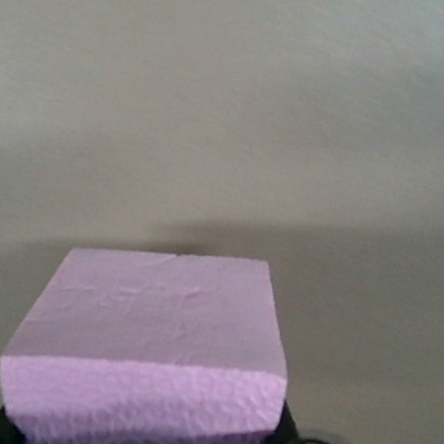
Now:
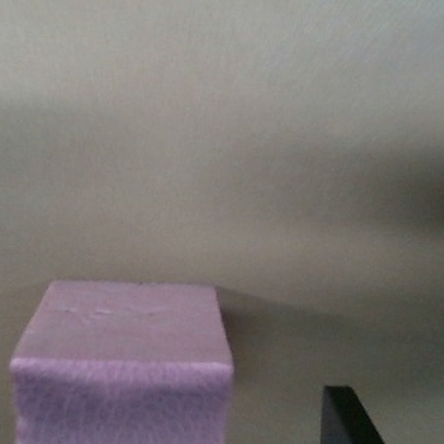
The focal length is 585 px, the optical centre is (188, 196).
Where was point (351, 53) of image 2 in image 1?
out of view
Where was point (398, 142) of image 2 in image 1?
out of view
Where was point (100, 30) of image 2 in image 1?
[405, 151]
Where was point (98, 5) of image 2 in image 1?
[401, 130]
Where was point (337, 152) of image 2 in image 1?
out of view
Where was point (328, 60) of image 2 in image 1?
out of view
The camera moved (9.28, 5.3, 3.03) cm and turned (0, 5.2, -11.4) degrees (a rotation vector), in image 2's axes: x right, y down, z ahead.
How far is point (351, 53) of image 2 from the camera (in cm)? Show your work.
Same point in image 1: out of view, so can't triangulate
Estimated depth ≈ 20.0 cm
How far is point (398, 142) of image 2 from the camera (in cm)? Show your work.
Same point in image 1: out of view, so can't triangulate
Estimated depth ≈ 20.7 cm
